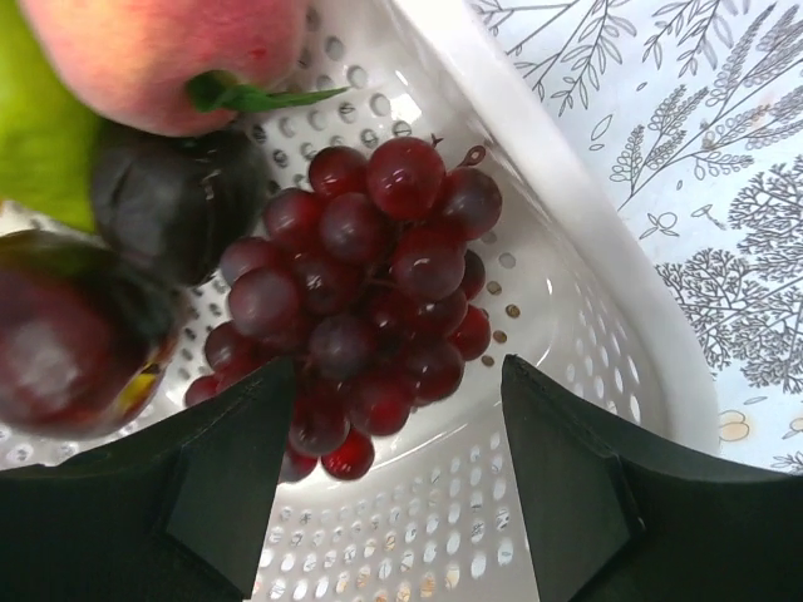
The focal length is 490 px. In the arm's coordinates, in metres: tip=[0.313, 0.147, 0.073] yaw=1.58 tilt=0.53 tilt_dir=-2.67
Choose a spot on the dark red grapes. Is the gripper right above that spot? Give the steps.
Dark red grapes: at (365, 277)
Going straight down, the gripper lands at: (397, 369)
Error right in the picture ≈ -0.014 m
Error up in the picture ≈ 0.024 m
Picture right, in the arm's axes = (cos(yaw), sin(yaw)) = (cos(1.58), sin(1.58)) = (-0.009, 1.000)
Picture up, in the arm's axes = (-sin(yaw), cos(yaw)) = (-1.000, -0.009)
Move = error right · picture right + error up · picture up = -0.014 · (-0.009, 1.000) + 0.024 · (-1.000, -0.009) = (-0.024, -0.014) m
Goal = tip + move = (0.313, 0.147) + (-0.024, -0.014) = (0.289, 0.133) m
Length of the move = √((-0.024)² + (-0.014)²) = 0.028 m
Lined up (within 0.02 m)? 0.028 ≥ 0.02, so no
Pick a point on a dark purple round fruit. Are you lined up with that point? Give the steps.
Dark purple round fruit: at (177, 202)
Going straight down, the gripper lands at: (397, 369)
Error right in the picture ≈ -0.069 m
Error up in the picture ≈ 0.047 m
Picture right, in the arm's axes = (cos(yaw), sin(yaw)) = (cos(1.58), sin(1.58)) = (-0.009, 1.000)
Picture up, in the arm's axes = (-sin(yaw), cos(yaw)) = (-1.000, -0.009)
Move = error right · picture right + error up · picture up = -0.069 · (-0.009, 1.000) + 0.047 · (-1.000, -0.009) = (-0.046, -0.069) m
Goal = tip + move = (0.313, 0.147) + (-0.046, -0.069) = (0.267, 0.078) m
Length of the move = √((-0.046)² + (-0.069)²) = 0.083 m
Lined up (within 0.02 m)? 0.083 ≥ 0.02, so no
